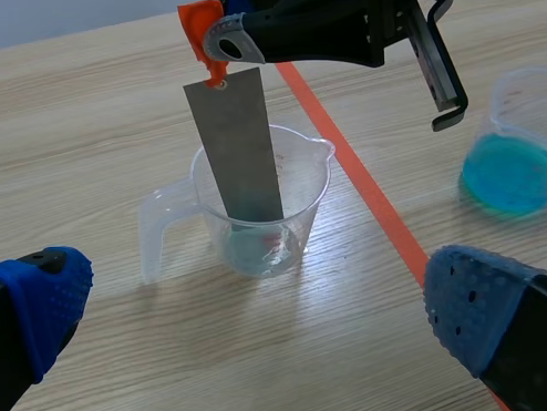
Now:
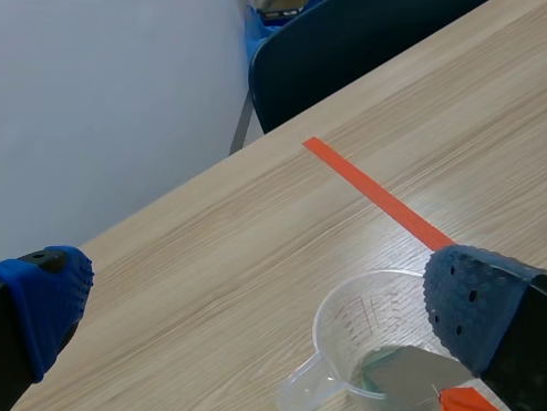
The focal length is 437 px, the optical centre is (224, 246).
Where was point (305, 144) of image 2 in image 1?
hidden
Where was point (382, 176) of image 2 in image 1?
[309, 74]
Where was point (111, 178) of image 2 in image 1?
[39, 16]
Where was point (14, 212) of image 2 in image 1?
out of view
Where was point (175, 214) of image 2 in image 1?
[96, 51]
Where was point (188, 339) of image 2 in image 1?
[72, 166]
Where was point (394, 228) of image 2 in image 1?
[303, 121]
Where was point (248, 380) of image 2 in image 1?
[121, 214]
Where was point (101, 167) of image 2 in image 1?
out of view
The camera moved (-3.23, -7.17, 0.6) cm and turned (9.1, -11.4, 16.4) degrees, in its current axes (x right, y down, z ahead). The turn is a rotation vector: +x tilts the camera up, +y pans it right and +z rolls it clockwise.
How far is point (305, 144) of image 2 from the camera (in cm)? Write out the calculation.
Match in image 1: hidden, so can't triangulate
Depth by eye ~ 57.3 cm
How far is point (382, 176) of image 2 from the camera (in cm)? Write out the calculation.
Match in image 1: (309, 74)
Lens distortion: small
Corrected for the turn = (309, 74) rotated by (-9.1, 11.4, -16.4) degrees = (352, 114)
Disparity in y = 114 - 176 = -62 px
Pixels from centre = 114 - 246 = -132 px
Depth = (focal length * move down - pixels from centre * move ahead) / disparity = (437 * (-7.17) - (-132) * 0.6) / (-62) = (-3133.29 - (-79.2)) / (-62) = -3054.09 / (-62) = 49.3 cm
